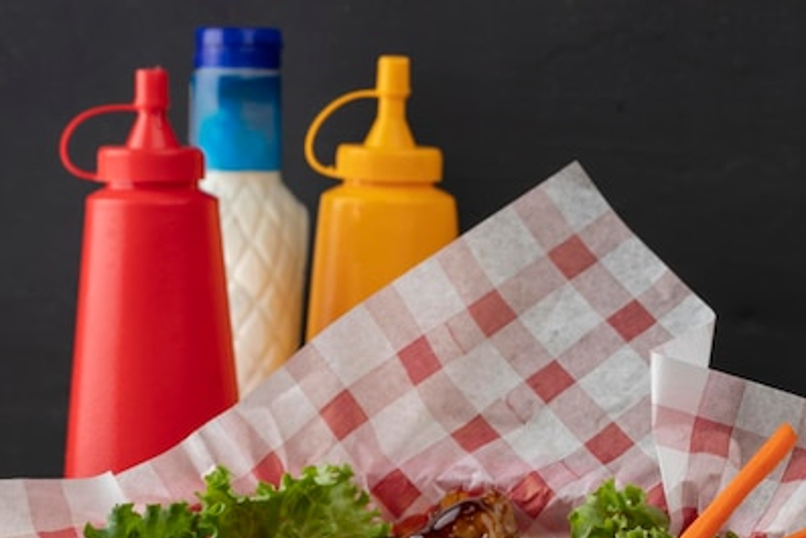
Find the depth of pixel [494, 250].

120.6 centimeters

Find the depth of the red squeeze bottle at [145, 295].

122.3 centimeters

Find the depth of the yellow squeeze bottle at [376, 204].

127.3 centimeters

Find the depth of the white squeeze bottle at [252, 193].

130.0 centimeters

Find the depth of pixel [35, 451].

141.8 centimeters

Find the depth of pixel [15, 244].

140.5 centimeters

